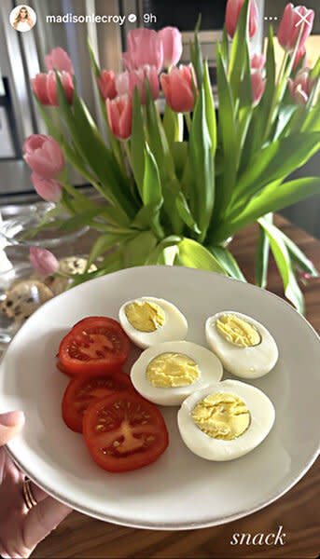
> Teleop here, how wide is the tomato slice located at column 124, row 432 so I can set the jaws? (in centimetres) Return JSON.
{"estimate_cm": 5.1}
> How wide is the hard boiled egg half located at column 225, row 420, for grasping purposes? (in centimetres) Return JSON.
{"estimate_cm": 4.6}
> Not the pixel distance, the real one: how far is the hard boiled egg half located at column 225, row 420 from the tomato slice located at column 124, row 432? (in centimetres) Return JSON.
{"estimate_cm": 6.0}
> Along the viewing direction, how far away is the egg yolk located at column 222, row 416? (in centimetres) Return JSON.
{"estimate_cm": 34.9}
